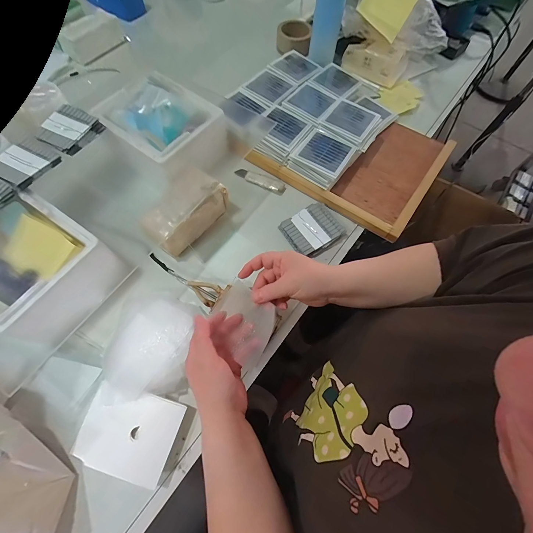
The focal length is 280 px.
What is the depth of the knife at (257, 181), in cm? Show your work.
Opposite edges: (238, 169), (285, 190)
True size parallel to the image plane ~ 10.7 cm
Size in pixels = sqrt((285 - 238)**2 + (190 - 169)**2) = 51 px
Depth = focal length * true size / size in pixels = 280 * 10.7 / 51 = 58.7 cm
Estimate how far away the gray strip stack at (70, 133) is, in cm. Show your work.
Opposite edges: (47, 117), (92, 140)
True size parallel to the image plane ~ 8.7 cm
Size in pixels = sqrt((92 - 47)**2 + (140 - 117)**2) = 51 px
Depth = focal length * true size / size in pixels = 280 * 8.7 / 51 = 47.8 cm
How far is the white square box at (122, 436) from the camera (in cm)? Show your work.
Opposite edges: (151, 394), (117, 479)
True size parallel to the image plane ~ 12.2 cm
Size in pixels = sqrt((151 - 117)**2 + (479 - 394)**2) = 92 px
Depth = focal length * true size / size in pixels = 280 * 12.2 / 92 = 37.1 cm
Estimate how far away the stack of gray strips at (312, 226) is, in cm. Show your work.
Opposite edges: (290, 244), (333, 214)
True size parallel to the image plane ~ 9.8 cm
Size in pixels = sqrt((333 - 290)**2 + (244 - 214)**2) = 52 px
Depth = focal length * true size / size in pixels = 280 * 9.8 / 52 = 52.8 cm
